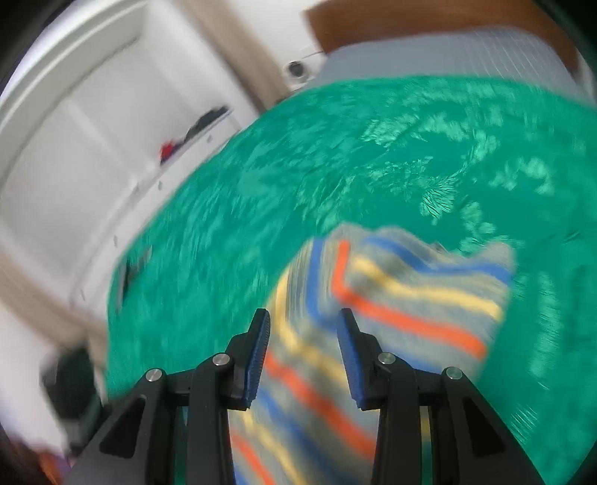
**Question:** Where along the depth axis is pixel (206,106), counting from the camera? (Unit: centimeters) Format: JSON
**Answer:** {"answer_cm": 177.5}

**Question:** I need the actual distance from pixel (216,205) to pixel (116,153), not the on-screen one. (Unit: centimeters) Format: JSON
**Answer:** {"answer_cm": 229.6}

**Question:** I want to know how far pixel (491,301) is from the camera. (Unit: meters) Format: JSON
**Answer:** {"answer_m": 0.122}

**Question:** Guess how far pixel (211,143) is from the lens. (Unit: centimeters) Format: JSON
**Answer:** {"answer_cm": 172.9}

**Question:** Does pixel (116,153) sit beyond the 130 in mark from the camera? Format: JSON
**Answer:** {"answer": false}

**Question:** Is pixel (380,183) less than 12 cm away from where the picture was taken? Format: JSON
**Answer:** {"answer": false}

